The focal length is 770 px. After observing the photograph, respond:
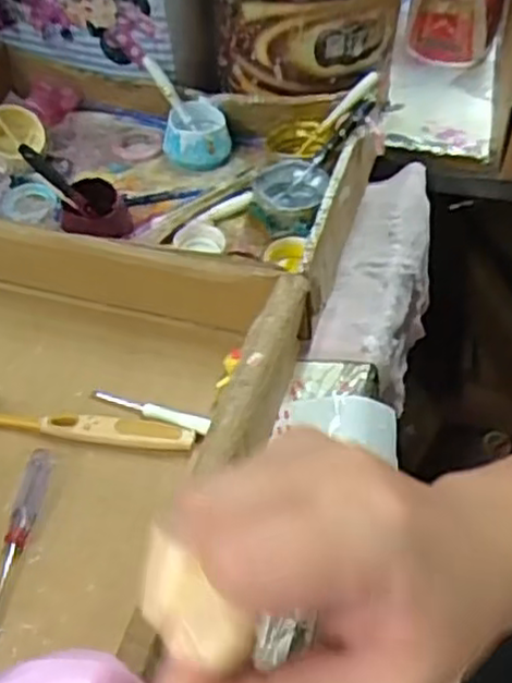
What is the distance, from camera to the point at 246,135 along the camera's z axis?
1.892 feet

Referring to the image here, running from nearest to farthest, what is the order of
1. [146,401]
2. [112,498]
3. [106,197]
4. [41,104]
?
[112,498], [146,401], [106,197], [41,104]

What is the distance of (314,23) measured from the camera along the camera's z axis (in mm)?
509

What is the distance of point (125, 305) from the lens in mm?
460

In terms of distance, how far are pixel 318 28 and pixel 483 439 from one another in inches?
21.38

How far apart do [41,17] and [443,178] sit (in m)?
0.307

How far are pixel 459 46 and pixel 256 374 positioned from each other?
0.398 meters

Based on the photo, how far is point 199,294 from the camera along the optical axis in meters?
0.431

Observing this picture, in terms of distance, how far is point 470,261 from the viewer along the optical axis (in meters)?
0.799

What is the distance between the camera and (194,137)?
0.538 metres

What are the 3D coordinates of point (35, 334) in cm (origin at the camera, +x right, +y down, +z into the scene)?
(-12.9, -0.3, 44.8)

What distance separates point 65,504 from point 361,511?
0.747 feet

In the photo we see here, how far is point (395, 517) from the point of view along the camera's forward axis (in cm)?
18.0

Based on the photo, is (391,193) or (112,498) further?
(391,193)

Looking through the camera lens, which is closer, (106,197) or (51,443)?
(51,443)

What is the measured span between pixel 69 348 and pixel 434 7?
0.401m

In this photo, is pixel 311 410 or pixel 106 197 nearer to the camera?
pixel 311 410

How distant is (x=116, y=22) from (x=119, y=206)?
0.131m

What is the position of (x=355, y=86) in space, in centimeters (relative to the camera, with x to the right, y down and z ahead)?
(6.5, -16.7, 53.2)

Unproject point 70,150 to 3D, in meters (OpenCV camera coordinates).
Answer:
(-0.132, -0.134, 0.551)

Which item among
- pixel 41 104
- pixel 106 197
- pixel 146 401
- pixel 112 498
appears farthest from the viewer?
pixel 41 104

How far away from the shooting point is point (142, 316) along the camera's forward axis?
460 millimetres

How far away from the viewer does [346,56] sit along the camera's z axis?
53.4cm
